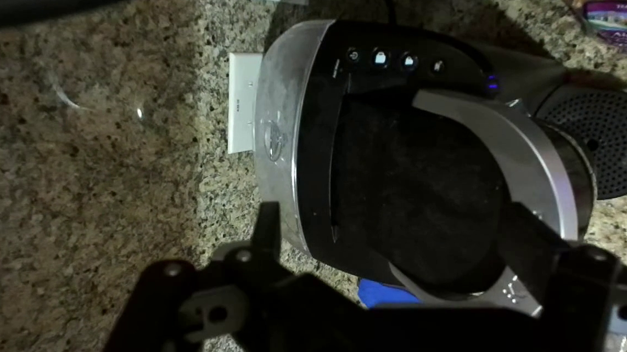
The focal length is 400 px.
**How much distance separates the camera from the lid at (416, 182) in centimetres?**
25.5 centimeters

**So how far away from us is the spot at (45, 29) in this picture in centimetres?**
31.4 centimeters

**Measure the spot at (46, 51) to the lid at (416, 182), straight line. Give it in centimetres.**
30.1 centimeters

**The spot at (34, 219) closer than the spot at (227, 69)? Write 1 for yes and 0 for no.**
1

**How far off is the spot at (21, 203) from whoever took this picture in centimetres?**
33.6 centimeters

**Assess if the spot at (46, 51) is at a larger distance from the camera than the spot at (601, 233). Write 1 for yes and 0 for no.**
0

